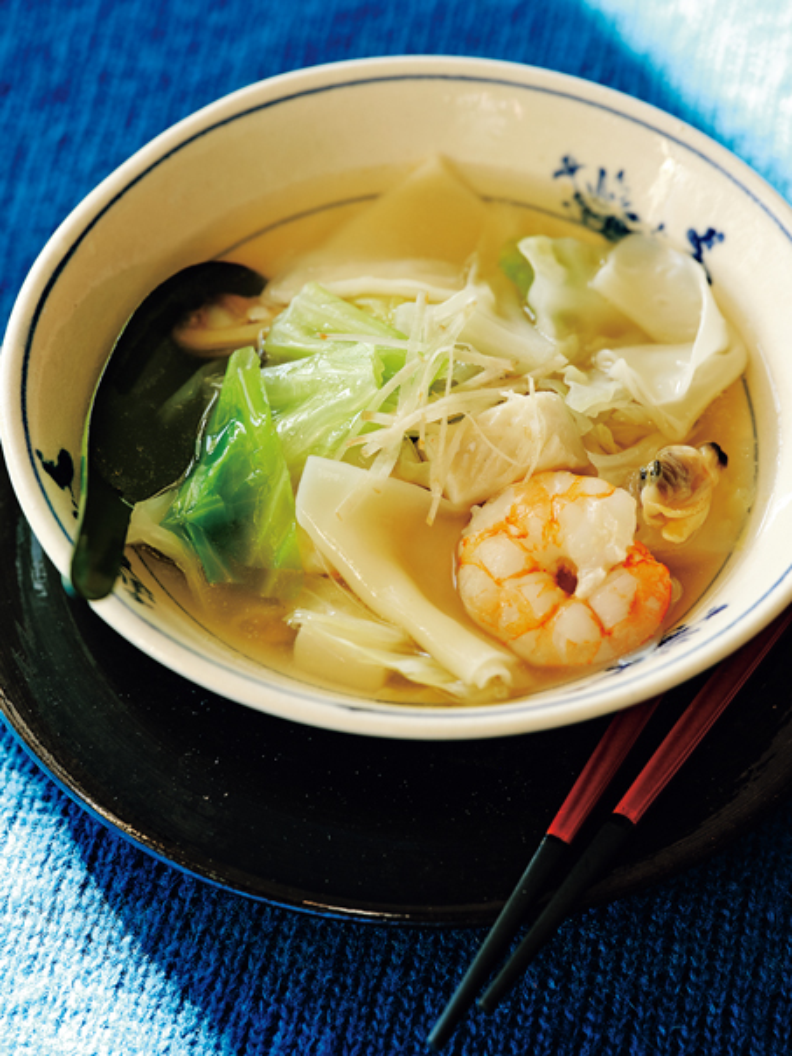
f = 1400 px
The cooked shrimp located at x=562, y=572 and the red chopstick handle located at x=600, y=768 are 4.9 cm apart.
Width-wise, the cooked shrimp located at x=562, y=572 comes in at 4.8 cm.
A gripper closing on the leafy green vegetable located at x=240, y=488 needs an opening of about 2.7 cm.
